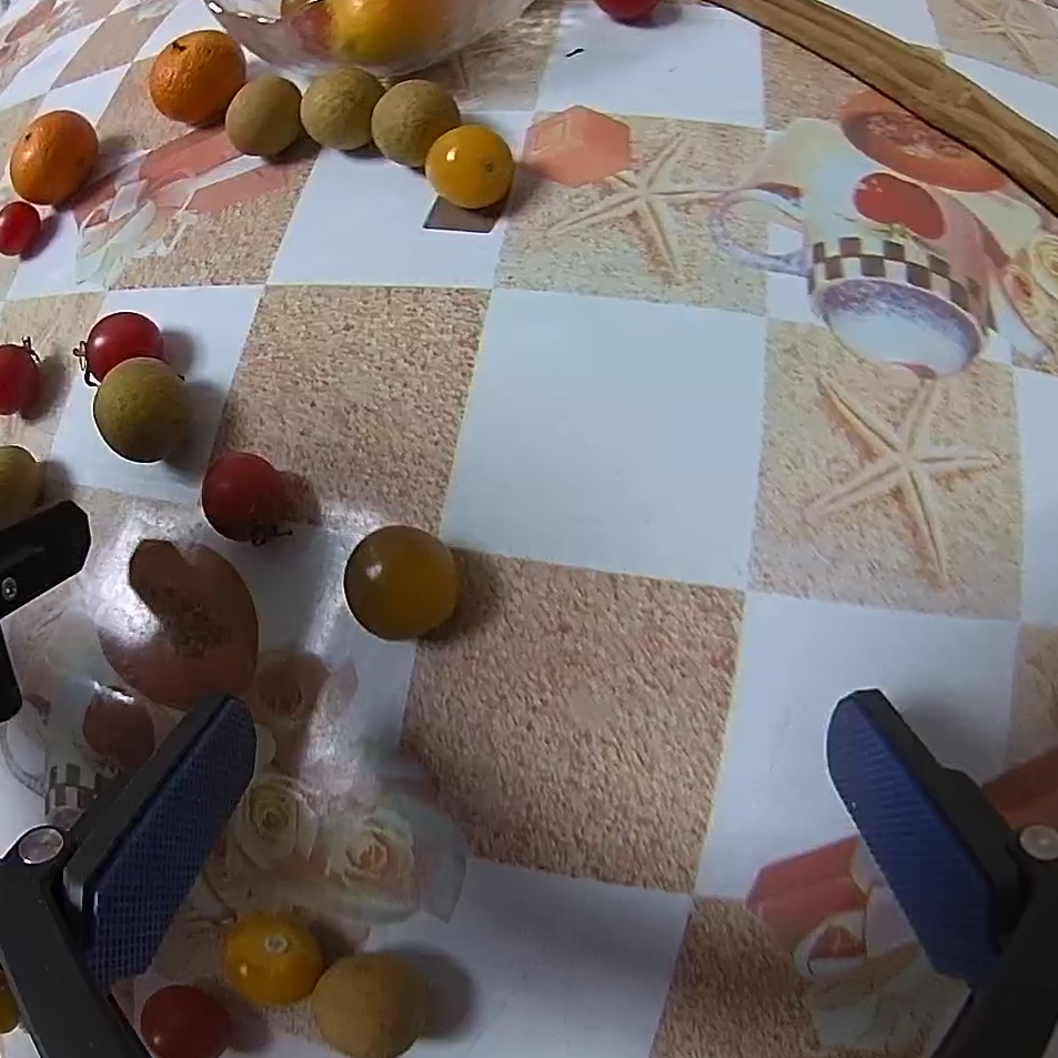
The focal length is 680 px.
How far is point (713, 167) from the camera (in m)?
0.160
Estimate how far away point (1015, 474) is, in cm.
13.0
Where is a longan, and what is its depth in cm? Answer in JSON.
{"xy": [368, 1008], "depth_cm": 10.3}
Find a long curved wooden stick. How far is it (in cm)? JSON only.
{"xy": [999, 132], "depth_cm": 14.2}
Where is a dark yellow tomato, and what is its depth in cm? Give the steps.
Pixel: (400, 582)
Endpoints: (343, 583), (462, 583)
Apparent size = 462 - 343 = 119 px
Physical size ≈ 2.3 cm
Depth = focal length · physical size / apparent size = 680 · 2.3 / 119 = 13.1 cm
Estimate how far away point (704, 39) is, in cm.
17.4
